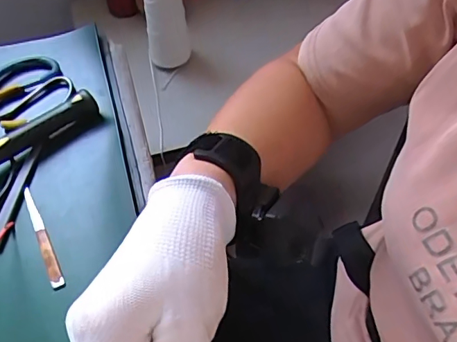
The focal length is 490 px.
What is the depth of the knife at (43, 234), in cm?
43.1
